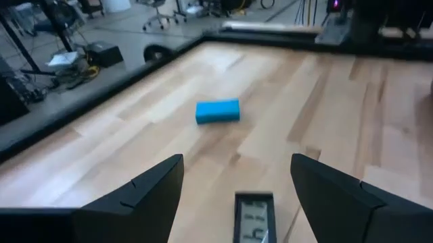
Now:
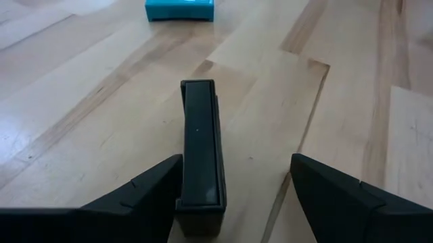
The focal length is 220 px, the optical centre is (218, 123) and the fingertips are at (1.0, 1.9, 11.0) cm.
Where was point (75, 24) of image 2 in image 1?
[153, 130]
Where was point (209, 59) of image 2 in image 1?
[238, 151]
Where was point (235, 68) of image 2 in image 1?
[255, 158]
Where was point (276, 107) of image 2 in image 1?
[282, 186]
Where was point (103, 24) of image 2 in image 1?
[170, 129]
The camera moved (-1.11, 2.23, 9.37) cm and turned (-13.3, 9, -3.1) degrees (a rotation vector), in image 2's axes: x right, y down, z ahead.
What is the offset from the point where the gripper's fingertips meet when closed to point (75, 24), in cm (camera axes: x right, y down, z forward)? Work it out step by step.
In image 1: (153, 130)
Lens distortion: small
Corrected for the turn = (153, 130) rotated by (13.3, -9, 3.1) degrees = (112, 72)
Disparity in y = 72 - 24 = 48 px
Pixels from centre = 72 - 123 = -51 px
Depth = (focal length * move down - pixels from centre * move ahead) / disparity = (220 * 2.23 - (-51) * 9.37) / 48 = (490.6 - (-477.87)) / 48 = 968.47 / 48 = 20.2 cm
Right of the camera: about -13.3 cm
Down from the camera: about -9.2 cm
From the fingertips = (right, down, depth) - fingertips = (-13.3, -9.2, 20.2) - (1.0, 1.9, 11.0) = (-14.3, -11.1, 9.2) cm
Between the fingers? no
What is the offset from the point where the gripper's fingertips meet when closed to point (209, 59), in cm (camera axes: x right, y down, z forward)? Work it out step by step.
In image 1: (238, 151)
Lens distortion: small
Corrected for the turn = (238, 151) rotated by (13.3, -9, 3.1) degrees = (203, 100)
Disparity in y = 100 - 59 = 41 px
Pixels from centre = 100 - 123 = -23 px
Depth = (focal length * move down - pixels from centre * move ahead) / disparity = (220 * 2.23 - (-23) * 9.37) / 41 = (490.6 - (-215.51)) / 41 = 706.11 / 41 = 17.2 cm
Right of the camera = (x - centre x) * depth / focal length = (209 - 218) * 17.2 / 220 = -0.7 cm
Down from the camera = (y - centre y) * depth / focal length = (59 - 123) * 17.2 / 220 = -5.0 cm
From the fingertips = (right, down, depth) - fingertips = (-0.7, -5.0, 17.2) - (1.0, 1.9, 11.0) = (-1.7, -6.9, 6.2) cm
Between the fingers? no
